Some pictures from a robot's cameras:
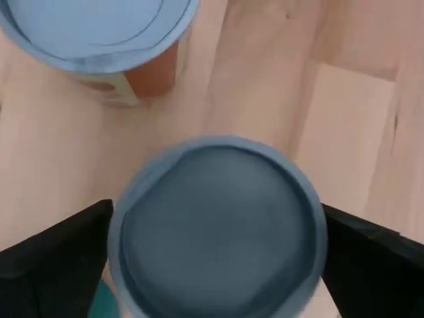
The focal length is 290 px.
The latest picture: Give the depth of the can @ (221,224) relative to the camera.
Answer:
8.5 cm
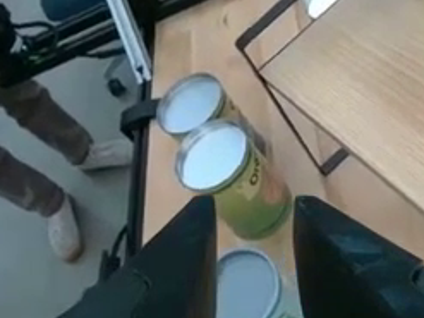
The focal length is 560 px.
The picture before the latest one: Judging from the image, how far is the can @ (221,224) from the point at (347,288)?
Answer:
4.0 cm
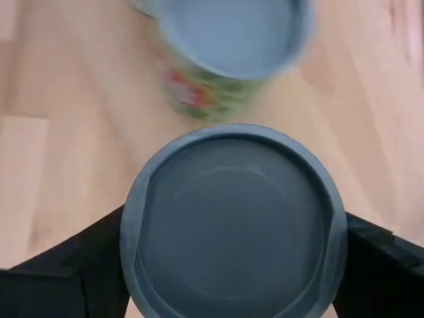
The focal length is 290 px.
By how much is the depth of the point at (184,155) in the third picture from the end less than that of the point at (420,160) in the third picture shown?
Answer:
12.0 cm
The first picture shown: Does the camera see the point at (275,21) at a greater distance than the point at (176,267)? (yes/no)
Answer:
yes
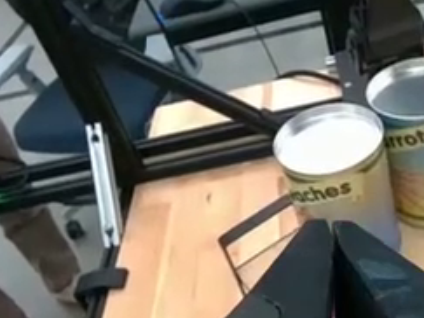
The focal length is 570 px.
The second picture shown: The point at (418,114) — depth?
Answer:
32.7 cm
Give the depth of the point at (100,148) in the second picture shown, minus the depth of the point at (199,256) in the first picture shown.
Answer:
180.2 cm
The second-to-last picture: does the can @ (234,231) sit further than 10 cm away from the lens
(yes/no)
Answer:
no
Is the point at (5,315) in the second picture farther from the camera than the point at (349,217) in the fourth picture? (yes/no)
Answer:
yes
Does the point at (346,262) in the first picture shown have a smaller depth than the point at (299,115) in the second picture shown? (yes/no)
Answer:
yes
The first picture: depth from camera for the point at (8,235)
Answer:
12.1 cm
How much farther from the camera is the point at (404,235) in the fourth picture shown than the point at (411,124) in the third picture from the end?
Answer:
5.9 cm
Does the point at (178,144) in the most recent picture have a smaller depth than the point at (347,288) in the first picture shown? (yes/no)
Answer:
no
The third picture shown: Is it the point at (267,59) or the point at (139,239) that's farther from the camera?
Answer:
the point at (267,59)
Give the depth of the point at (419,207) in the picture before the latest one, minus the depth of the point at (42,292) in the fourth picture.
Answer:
-170.6 cm
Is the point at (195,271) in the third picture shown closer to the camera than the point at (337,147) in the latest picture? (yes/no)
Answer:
yes
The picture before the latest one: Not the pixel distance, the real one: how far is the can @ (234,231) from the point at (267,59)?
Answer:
7.4 cm
